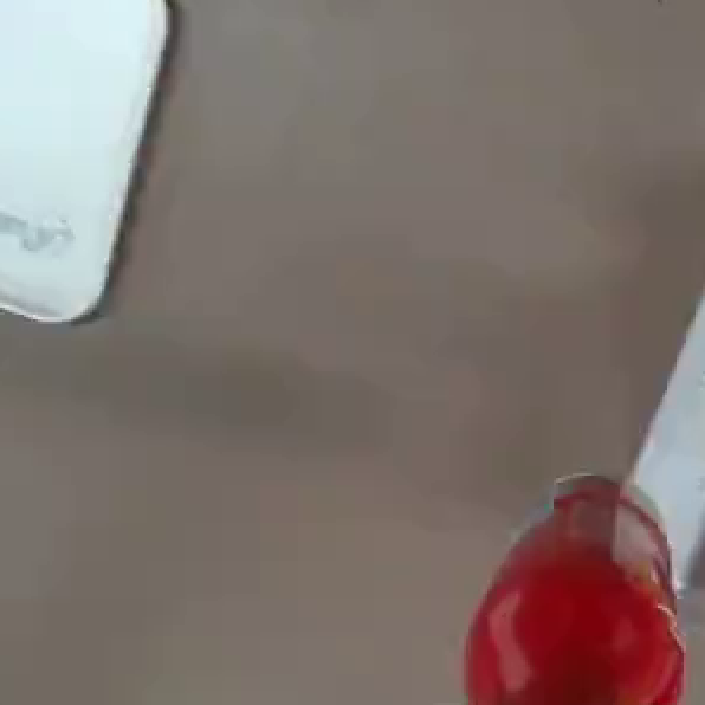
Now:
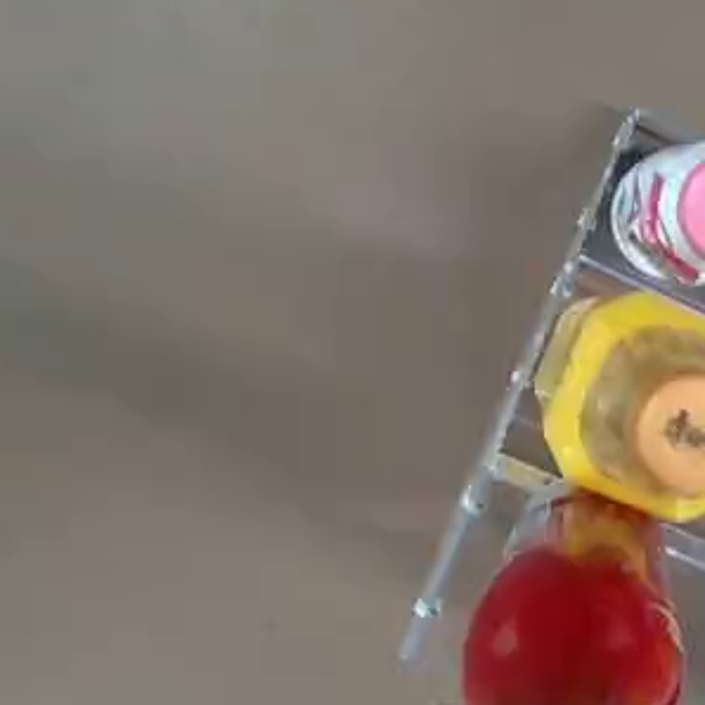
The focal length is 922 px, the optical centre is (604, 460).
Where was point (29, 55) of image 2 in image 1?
[244, 129]
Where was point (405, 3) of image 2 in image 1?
[566, 55]
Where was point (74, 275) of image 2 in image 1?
[288, 316]
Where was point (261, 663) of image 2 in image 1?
[461, 644]
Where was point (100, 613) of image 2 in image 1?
[320, 609]
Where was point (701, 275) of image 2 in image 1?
out of view
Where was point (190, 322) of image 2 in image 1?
[389, 349]
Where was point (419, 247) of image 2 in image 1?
[587, 268]
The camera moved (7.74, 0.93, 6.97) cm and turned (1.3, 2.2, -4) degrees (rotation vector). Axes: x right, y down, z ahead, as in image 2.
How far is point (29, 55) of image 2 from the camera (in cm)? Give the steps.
Same point in image 1: (244, 129)
Lens distortion: too large to triangulate
Depth: about 47.5 cm
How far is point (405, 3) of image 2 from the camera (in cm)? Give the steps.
Same point in image 1: (566, 55)
Lens distortion: small
Without the rotation = (566, 55) rotated by (-1.3, -2.2, 4) degrees = (558, 76)
Parallax in x = 558 - 405 = 153 px
Pixels from centre = 558 - 604 = -46 px
Depth = (focal length * move right - pixels from centre * move ahead) / parallax = (922 * 7.74 - (-46) * 6.97) / 153 = (7136.28 - (-320.62)) / 153 = 7456.9 / 153 = 48.7 cm
